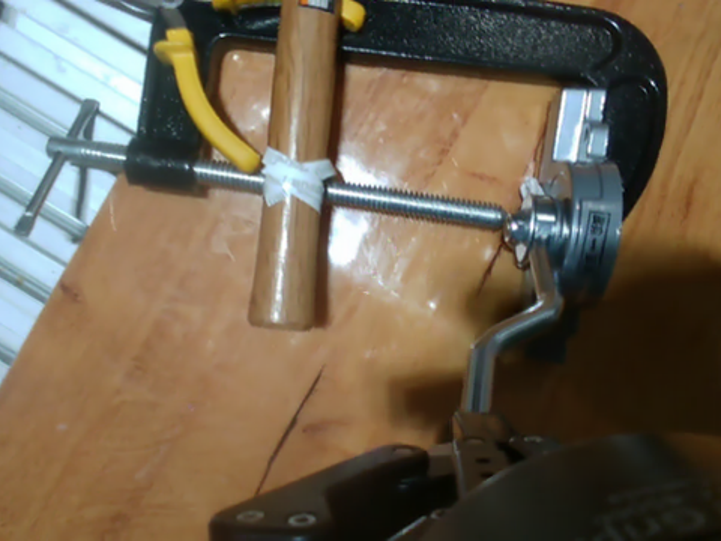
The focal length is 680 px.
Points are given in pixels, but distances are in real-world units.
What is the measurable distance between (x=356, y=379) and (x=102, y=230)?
179 mm

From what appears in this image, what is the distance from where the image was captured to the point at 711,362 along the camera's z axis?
40.2 cm

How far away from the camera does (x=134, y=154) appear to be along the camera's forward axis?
0.38m

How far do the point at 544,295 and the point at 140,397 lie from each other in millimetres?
255

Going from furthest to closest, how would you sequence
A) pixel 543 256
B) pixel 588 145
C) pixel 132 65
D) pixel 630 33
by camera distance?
pixel 132 65 → pixel 630 33 → pixel 588 145 → pixel 543 256

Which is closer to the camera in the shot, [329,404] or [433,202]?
[433,202]

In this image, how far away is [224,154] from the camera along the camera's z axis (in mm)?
369

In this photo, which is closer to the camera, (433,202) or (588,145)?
(588,145)

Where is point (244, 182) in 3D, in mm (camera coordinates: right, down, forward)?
(-66, -50, 388)

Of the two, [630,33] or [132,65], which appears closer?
[630,33]

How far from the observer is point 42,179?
38.1 centimetres

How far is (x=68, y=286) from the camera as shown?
0.42 meters

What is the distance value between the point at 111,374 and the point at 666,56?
381 millimetres

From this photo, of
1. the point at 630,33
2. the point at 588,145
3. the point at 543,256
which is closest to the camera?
the point at 543,256

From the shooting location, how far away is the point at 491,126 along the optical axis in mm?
405

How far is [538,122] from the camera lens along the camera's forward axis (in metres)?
0.40

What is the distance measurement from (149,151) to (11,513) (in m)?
0.24

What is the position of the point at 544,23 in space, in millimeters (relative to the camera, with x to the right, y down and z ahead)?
(104, -140, 387)

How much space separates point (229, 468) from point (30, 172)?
218mm

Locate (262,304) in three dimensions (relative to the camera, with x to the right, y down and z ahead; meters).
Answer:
(-0.052, 0.018, 0.359)

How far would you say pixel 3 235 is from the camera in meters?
0.42

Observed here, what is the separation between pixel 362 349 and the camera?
1.349 feet

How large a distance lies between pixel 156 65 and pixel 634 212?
0.29 meters
